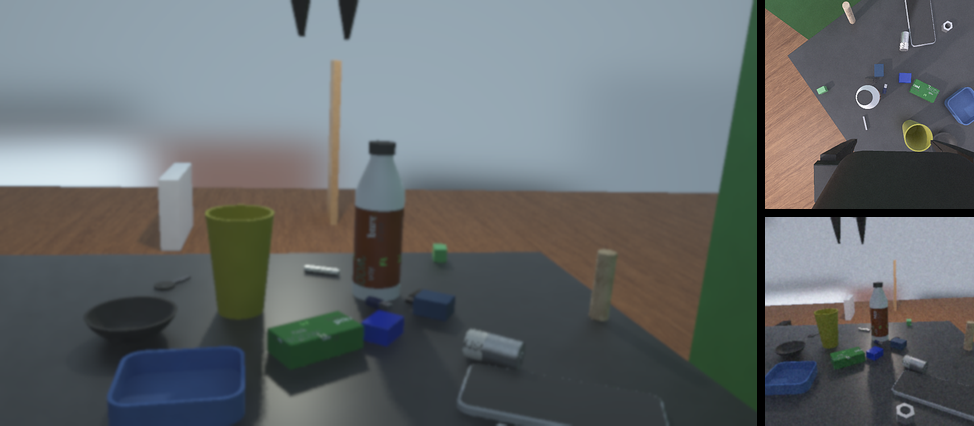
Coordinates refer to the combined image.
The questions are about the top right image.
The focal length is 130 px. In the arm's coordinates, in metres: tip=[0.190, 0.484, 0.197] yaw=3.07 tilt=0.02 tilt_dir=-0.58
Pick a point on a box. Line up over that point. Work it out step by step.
Box: at (924, 91)
Spot straight below the gripper: (886, 110)
Gap right in the picture ~ 0.111 m
Gap up in the picture ~ 0.065 m
Picture right, in the arm's axes = (cos(yaw), sin(yaw)) = (cos(3.07), sin(3.07)) = (-0.997, 0.072)
Picture up, in the arm's axes = (-sin(yaw), cos(yaw)) = (-0.072, -0.997)
Move = gap right * picture right + gap up * picture up = 0.111 * (-0.997, 0.072) + 0.065 * (-0.072, -0.997) = (-0.115, -0.057) m
New position = tip + move = (0.190, 0.484) + (-0.115, -0.057) = (0.075, 0.427) m
Distance to move = sqrt((-0.115)**2 + (-0.057)**2) = 0.128 m
Lined up before moving (within 0.02 m)? 0.128 >= 0.02, so no
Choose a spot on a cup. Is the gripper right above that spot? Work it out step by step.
Cup: at (917, 136)
Spot straight below the gripper: (886, 110)
Gap right in the picture ~ 0.089 m
Gap up in the picture ~ -0.070 m
Picture right, in the arm's axes = (cos(yaw), sin(yaw)) = (cos(3.07), sin(3.07)) = (-0.997, 0.072)
Picture up, in the arm's axes = (-sin(yaw), cos(yaw)) = (-0.072, -0.997)
Move = gap right * picture right + gap up * picture up = 0.089 * (-0.997, 0.072) + (-0.070) * (-0.072, -0.997) = (-0.084, 0.076) m
New position = tip + move = (0.190, 0.484) + (-0.084, 0.076) = (0.106, 0.560) m
Distance to move = sqrt((-0.084)**2 + 0.076**2) = 0.113 m
Lined up (within 0.02 m)? 0.113 >= 0.02, so no
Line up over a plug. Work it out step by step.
Plug: at (884, 89)
Spot straight below the gripper: (886, 110)
Gap right in the picture ~ -0.008 m
Gap up in the picture ~ 0.070 m
Picture right, in the arm's axes = (cos(yaw), sin(yaw)) = (cos(3.07), sin(3.07)) = (-0.997, 0.072)
Picture up, in the arm's axes = (-sin(yaw), cos(yaw)) = (-0.072, -0.997)
Move = gap right * picture right + gap up * picture up = -0.008 * (-0.997, 0.072) + 0.070 * (-0.072, -0.997) = (0.003, -0.070) m
New position = tip + move = (0.190, 0.484) + (0.003, -0.070) = (0.193, 0.414) m
Distance to move = sqrt(0.003**2 + (-0.070)**2) = 0.070 m
Lined up before moving (within 0.02 m)? 0.070 >= 0.02, so no
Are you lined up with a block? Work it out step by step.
Block: at (904, 77)
Spot straight below the gripper: (886, 110)
Gap right in the picture ~ 0.053 m
Gap up in the picture ~ 0.104 m
Picture right, in the arm's axes = (cos(yaw), sin(yaw)) = (cos(3.07), sin(3.07)) = (-0.997, 0.072)
Picture up, in the arm's axes = (-sin(yaw), cos(yaw)) = (-0.072, -0.997)
Move = gap right * picture right + gap up * picture up = 0.053 * (-0.997, 0.072) + 0.104 * (-0.072, -0.997) = (-0.060, -0.100) m
New position = tip + move = (0.190, 0.484) + (-0.060, -0.100) = (0.130, 0.384) m
Distance to move = sqrt((-0.060)**2 + (-0.100)**2) = 0.117 m
Lined up (within 0.02 m)? 0.117 >= 0.02, so no
